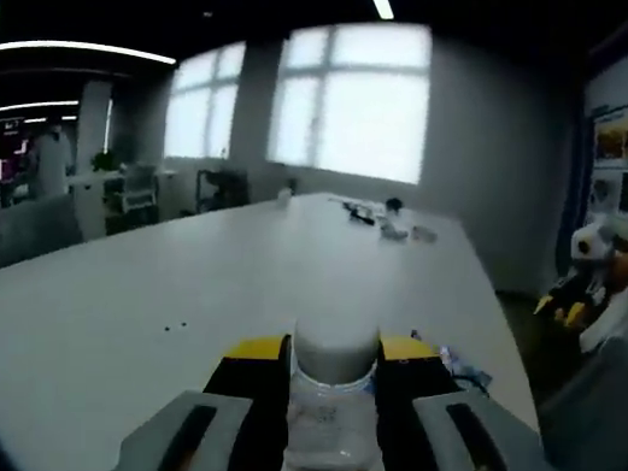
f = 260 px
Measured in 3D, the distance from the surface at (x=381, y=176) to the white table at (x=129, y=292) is 7.8 feet.
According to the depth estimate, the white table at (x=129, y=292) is 1.4 feet from the camera.
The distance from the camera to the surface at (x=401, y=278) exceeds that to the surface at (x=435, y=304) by 0.4 feet.
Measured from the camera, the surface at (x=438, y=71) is 6.2 feet away.
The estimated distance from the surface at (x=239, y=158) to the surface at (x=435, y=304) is 10.3 feet.
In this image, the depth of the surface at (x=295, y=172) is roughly 9.4 feet.
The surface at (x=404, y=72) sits 6.7 feet from the camera.
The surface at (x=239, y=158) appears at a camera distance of 10.4 feet.
